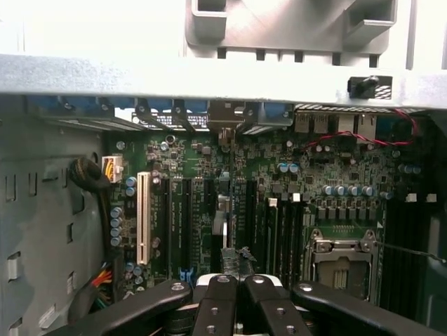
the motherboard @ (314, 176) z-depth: 27.2 cm
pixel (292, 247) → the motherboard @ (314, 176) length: 7.4 cm
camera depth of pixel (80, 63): 11.2 cm
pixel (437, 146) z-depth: 27.2 cm
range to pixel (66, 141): 19.8 cm
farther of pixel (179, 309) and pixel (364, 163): pixel (364, 163)
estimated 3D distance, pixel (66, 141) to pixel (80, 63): 10.5 cm
